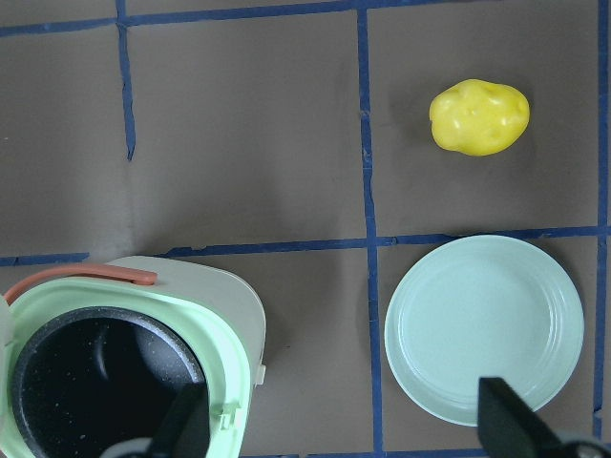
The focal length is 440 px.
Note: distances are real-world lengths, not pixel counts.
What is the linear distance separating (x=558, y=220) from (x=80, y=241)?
1.646 ft

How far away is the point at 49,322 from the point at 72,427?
104mm

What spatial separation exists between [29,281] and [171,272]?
0.11 metres

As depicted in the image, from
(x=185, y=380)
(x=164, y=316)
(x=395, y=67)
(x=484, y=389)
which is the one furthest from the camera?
(x=395, y=67)

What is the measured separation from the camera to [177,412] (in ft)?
0.41

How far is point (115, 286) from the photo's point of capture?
0.31m

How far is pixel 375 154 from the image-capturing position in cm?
45.2

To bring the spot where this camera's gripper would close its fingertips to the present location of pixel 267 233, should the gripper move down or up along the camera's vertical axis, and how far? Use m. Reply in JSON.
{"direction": "up", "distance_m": 0.052}

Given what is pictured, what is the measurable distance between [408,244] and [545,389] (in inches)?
8.24

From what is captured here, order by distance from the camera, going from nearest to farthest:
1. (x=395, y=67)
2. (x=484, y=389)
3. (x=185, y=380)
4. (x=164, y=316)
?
1. (x=484, y=389)
2. (x=164, y=316)
3. (x=185, y=380)
4. (x=395, y=67)

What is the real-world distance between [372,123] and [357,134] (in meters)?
0.02

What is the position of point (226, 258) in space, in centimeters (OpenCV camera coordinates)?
(-9.0, 3.4, 46.8)

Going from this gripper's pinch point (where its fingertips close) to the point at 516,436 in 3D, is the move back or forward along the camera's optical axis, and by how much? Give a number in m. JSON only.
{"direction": "back", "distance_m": 0.040}

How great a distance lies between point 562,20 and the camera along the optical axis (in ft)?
1.42

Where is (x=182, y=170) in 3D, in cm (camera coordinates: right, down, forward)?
(-13.4, -5.8, 46.0)

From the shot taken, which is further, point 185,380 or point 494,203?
point 494,203

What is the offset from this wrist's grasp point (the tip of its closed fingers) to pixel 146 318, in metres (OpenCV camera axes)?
(-0.121, 0.002, 0.136)

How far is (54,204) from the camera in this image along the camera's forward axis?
467 mm

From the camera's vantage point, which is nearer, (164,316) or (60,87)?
(164,316)

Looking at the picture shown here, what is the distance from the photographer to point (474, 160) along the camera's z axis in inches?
17.71

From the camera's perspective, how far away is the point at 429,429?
483 mm

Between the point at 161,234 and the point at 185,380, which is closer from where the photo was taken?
the point at 185,380

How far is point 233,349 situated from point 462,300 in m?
0.26

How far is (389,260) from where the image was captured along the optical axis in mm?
464

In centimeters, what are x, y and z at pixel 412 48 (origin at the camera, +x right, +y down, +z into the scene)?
(10.1, -17.8, 44.0)

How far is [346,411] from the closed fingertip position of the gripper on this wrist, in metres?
0.35

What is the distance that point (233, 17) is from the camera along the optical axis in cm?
44.2
